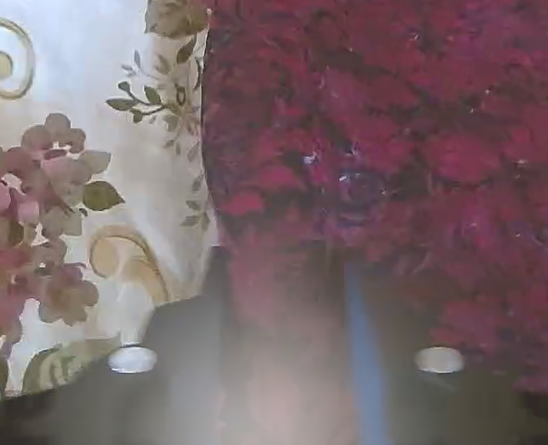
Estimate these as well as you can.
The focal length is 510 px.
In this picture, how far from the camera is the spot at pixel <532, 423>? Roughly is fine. The spot at pixel <532, 423> sits about 7 cm away.
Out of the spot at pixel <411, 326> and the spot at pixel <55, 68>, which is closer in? The spot at pixel <411, 326> is the nearer one.
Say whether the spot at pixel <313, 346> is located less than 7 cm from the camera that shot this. No.
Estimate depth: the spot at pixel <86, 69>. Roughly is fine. It's 13 cm away.
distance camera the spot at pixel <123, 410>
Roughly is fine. Its depth is about 7 cm.
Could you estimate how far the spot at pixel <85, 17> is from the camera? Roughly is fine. 14 cm or so.
